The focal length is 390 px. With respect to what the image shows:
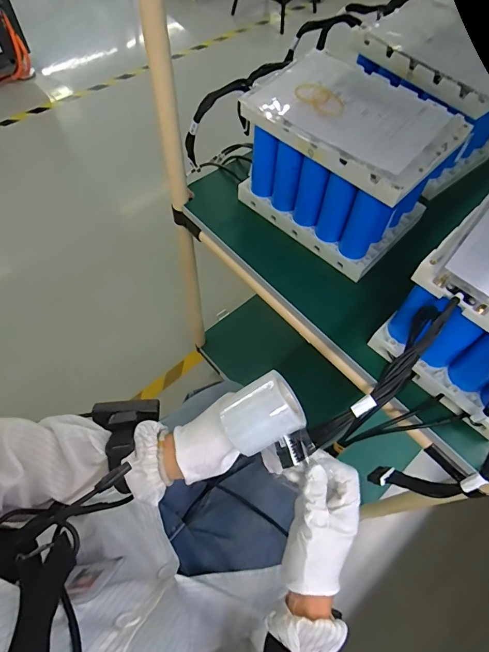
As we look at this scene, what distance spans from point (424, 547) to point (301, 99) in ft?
4.212

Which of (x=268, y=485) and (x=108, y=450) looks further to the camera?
(x=268, y=485)

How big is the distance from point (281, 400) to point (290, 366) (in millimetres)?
740

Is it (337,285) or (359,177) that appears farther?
(337,285)

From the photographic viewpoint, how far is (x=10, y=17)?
1.676 meters

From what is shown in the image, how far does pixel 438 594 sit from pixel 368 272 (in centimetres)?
103.4

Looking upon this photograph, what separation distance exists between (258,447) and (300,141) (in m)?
0.352

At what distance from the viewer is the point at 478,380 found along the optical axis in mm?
423

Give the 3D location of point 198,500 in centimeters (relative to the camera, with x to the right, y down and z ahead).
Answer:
(-6.9, 26.5, 58.9)

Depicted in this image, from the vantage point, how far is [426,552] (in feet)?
3.860

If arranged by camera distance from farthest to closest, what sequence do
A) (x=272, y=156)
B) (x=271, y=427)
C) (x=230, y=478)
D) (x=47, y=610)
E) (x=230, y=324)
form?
1. (x=230, y=324)
2. (x=230, y=478)
3. (x=272, y=156)
4. (x=271, y=427)
5. (x=47, y=610)

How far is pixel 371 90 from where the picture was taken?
1.637ft

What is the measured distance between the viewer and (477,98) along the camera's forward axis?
19.85 inches

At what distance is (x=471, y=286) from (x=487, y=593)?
1.044 metres

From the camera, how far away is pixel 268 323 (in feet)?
3.538

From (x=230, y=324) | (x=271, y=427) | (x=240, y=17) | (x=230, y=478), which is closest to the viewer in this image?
(x=271, y=427)

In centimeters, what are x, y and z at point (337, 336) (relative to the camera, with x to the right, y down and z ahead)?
(12.6, 1.4, 52.9)

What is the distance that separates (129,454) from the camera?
374 mm

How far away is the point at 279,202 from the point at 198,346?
58.0cm

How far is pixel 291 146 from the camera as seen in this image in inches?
18.89

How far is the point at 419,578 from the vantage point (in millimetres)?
1136

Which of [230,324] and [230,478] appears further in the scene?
[230,324]

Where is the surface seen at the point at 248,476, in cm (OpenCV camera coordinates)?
(0.7, 22.8, 59.2)
